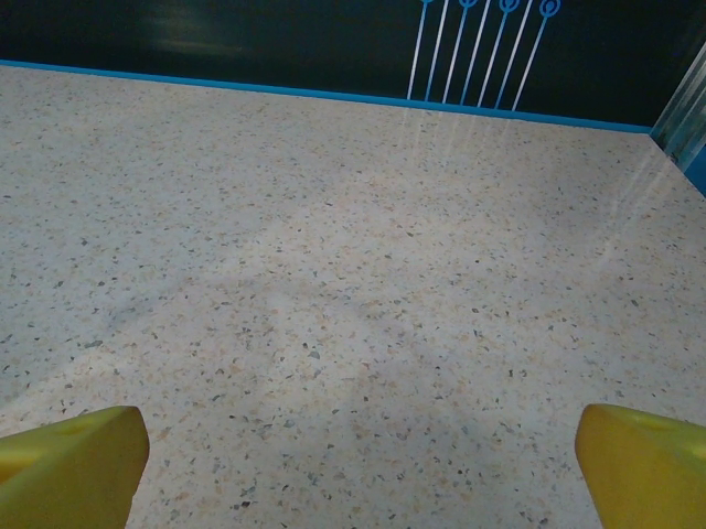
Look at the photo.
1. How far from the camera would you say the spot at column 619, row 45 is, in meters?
About 0.423 meters.
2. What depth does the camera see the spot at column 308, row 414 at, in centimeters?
About 18.5 centimeters.
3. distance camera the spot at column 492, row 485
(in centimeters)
About 17.2 centimeters.
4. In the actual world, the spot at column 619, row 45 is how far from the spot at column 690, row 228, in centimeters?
About 22.1 centimeters.
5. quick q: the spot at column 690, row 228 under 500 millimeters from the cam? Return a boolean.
True
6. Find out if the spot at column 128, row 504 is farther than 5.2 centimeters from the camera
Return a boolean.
True
